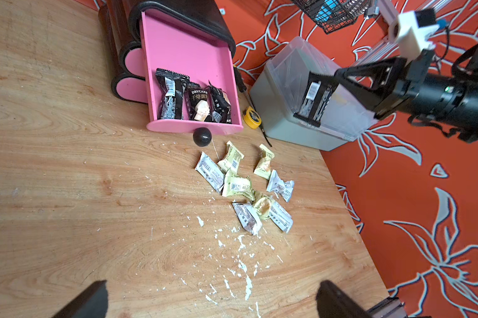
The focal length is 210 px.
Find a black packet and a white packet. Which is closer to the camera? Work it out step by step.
Black packet: pixel (174, 81), depth ≈ 32.3 cm
White packet: pixel (247, 214), depth ≈ 42.9 cm
Depths: 32.3 < 42.9
Answer: black packet
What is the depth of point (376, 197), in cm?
71.7
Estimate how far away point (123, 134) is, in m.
0.371
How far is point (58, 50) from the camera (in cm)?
37.7
